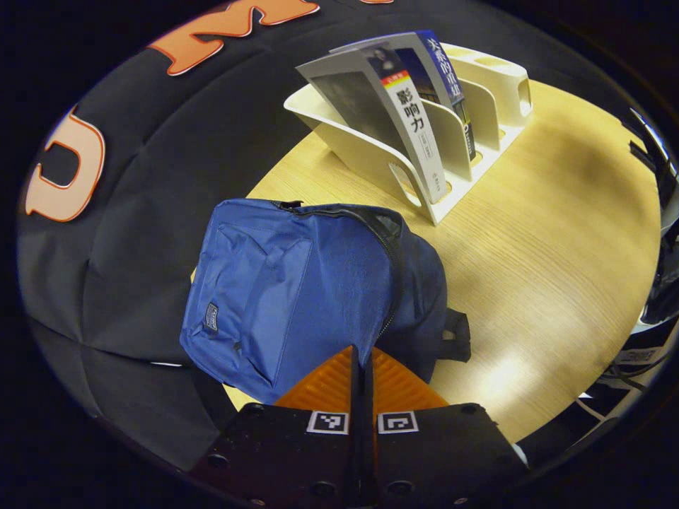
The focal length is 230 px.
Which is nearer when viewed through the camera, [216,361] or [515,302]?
[515,302]

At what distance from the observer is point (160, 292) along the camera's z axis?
501 mm

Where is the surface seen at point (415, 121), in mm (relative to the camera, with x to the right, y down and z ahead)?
(67, -138, 165)

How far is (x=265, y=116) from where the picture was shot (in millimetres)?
424

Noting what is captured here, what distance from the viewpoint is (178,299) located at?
553 millimetres

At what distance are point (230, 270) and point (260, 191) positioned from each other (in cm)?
28.8

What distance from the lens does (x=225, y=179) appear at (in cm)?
48.0

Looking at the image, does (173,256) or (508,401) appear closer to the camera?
(508,401)

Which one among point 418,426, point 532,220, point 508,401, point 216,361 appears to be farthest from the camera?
point 216,361

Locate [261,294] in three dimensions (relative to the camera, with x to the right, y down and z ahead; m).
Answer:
(-0.104, 0.059, 0.283)

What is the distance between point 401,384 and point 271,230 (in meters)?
0.282

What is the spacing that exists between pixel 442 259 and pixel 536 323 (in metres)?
0.153

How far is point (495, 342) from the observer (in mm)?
192

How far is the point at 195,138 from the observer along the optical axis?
34.7 centimetres

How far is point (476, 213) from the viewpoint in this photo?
254 mm

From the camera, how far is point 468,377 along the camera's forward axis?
191 mm

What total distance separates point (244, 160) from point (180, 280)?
432mm

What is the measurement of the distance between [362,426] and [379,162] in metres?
0.246

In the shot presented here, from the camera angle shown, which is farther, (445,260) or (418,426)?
(445,260)

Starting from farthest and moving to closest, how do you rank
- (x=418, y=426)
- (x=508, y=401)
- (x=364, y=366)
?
(x=508, y=401) → (x=364, y=366) → (x=418, y=426)

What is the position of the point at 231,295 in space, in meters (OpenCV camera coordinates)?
(-0.167, 0.070, 0.317)

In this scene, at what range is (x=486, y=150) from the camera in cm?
26.9

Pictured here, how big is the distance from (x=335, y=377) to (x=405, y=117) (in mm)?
224
